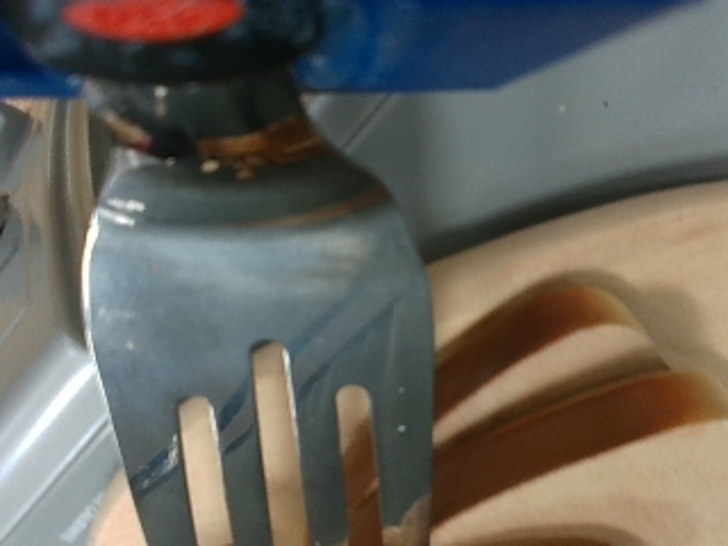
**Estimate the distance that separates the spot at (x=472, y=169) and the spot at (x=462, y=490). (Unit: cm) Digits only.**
5.8

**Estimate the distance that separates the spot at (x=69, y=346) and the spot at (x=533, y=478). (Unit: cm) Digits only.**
9.8

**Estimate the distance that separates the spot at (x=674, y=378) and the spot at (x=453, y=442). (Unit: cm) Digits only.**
3.7

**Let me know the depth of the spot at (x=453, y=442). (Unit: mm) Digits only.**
119

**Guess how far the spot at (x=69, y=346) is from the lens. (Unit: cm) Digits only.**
14.6

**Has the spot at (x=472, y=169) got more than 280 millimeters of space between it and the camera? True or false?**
False

